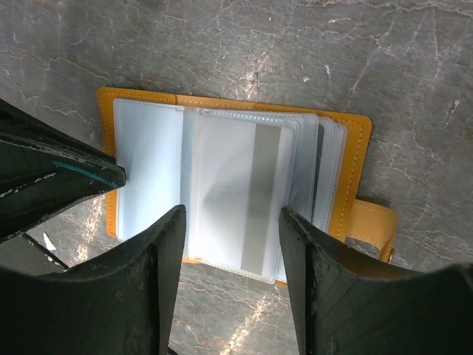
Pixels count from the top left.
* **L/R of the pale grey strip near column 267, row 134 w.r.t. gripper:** right
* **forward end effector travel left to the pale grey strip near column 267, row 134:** 3 centimetres
